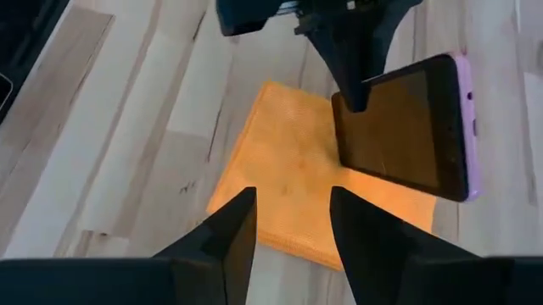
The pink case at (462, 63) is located 10.5 cm from the end effector's fingertips.
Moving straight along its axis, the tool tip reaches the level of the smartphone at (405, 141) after 7.0 cm.
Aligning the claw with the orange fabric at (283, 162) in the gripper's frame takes 0.2 cm right and 4.7 cm down.
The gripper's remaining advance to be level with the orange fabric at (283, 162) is 15.4 cm.
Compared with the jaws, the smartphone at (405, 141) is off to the right.
